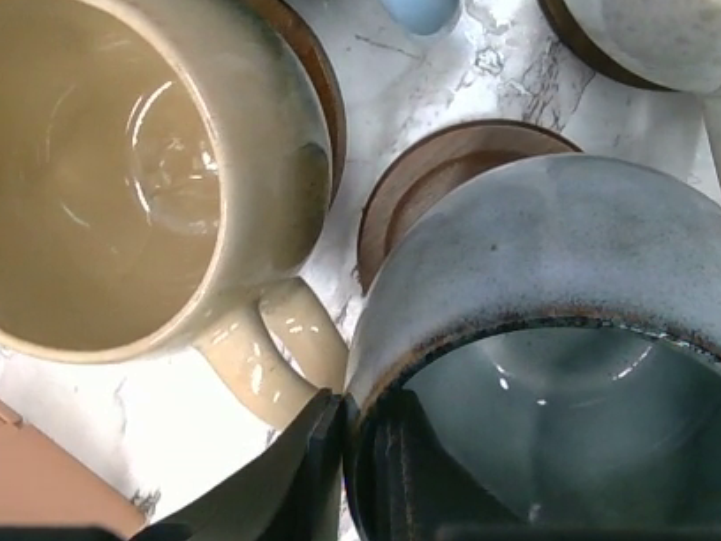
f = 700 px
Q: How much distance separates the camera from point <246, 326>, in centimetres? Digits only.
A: 16.8
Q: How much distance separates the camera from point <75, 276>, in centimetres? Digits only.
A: 19.5
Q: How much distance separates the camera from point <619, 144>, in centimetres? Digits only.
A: 22.0
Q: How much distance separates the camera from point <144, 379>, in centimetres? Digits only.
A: 27.5
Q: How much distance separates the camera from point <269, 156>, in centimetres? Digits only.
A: 15.9
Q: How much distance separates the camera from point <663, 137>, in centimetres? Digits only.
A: 21.7
